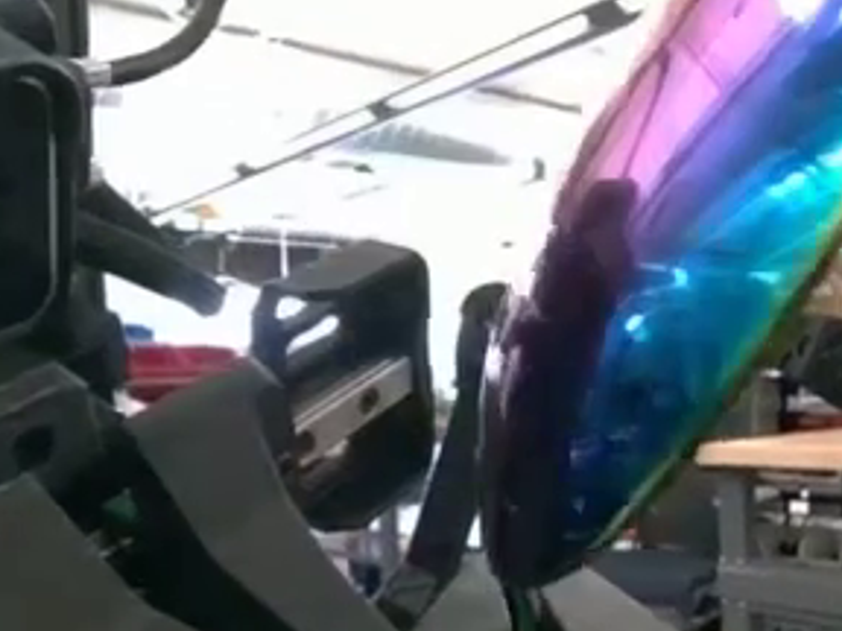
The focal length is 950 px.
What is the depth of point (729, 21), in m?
0.067
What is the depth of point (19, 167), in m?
0.136
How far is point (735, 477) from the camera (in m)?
2.425
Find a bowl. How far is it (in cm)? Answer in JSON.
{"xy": [764, 191], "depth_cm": 6.9}
